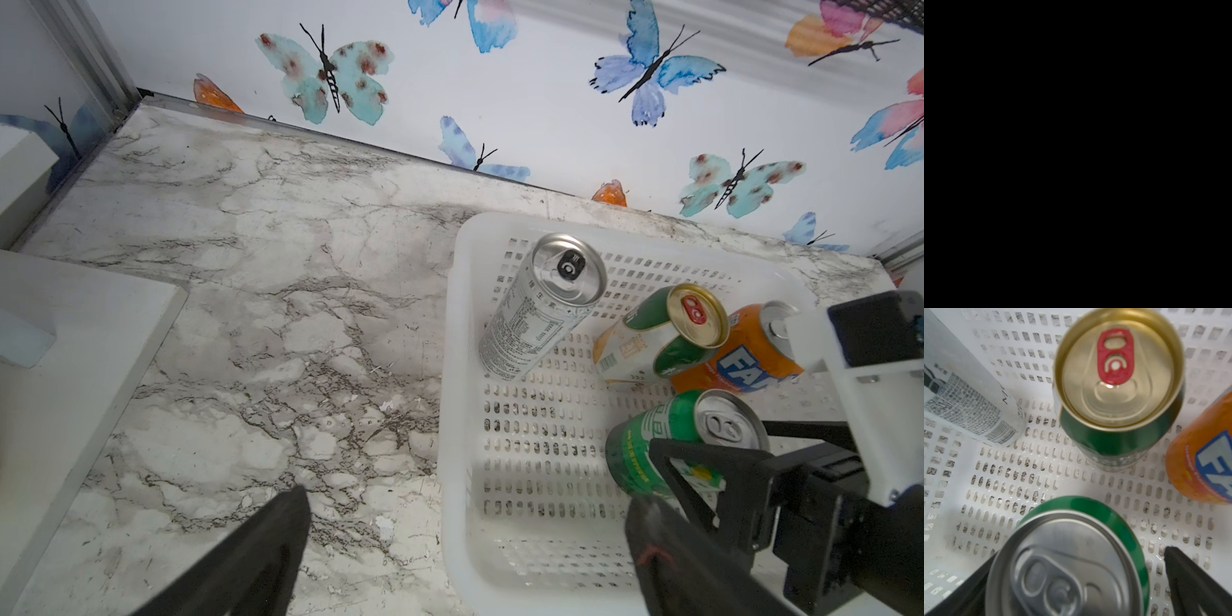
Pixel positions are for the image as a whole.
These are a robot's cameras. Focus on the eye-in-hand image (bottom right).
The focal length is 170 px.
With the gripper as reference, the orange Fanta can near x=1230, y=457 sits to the right.
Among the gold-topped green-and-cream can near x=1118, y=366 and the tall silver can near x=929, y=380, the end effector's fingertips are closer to the gold-topped green-and-cream can.
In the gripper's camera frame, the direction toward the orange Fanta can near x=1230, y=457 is up.
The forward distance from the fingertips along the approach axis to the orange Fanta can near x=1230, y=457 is 10mm.
